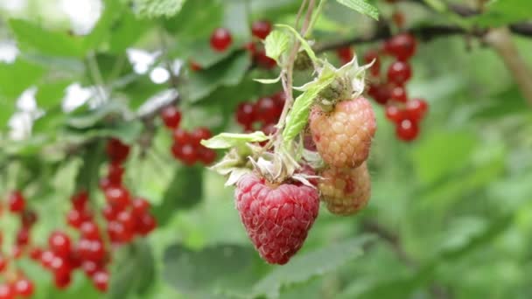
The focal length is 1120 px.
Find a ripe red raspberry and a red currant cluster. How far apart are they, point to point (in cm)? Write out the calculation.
Ripe red raspberry: pixel (276, 216), depth: about 24.3 cm
Red currant cluster: pixel (396, 86), depth: about 34.1 cm
Offset in the image plane: about 5.1 cm
Depth offset = 34.1 - 24.3 = 9.8 cm
Total distance = sqrt(offset in the image plane^2 + depth offset^2) = sqrt(5.1^2 + 9.8^2) = 11.0 cm
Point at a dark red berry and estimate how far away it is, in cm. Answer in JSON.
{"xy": [401, 46], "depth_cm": 34.4}
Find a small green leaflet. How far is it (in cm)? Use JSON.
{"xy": [305, 105], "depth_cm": 23.5}
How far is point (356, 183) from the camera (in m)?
0.252
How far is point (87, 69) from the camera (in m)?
0.365
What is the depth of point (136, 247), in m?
0.404
